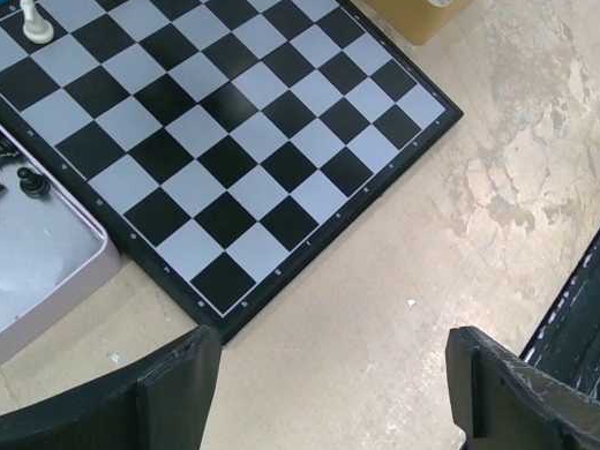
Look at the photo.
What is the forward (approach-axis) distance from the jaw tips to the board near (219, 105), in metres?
The board near (219, 105) is 0.249 metres ahead.
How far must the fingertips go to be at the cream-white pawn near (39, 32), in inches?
It measures 13.3 inches.
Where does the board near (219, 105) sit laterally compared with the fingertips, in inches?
Something like 3.9 inches to the left.
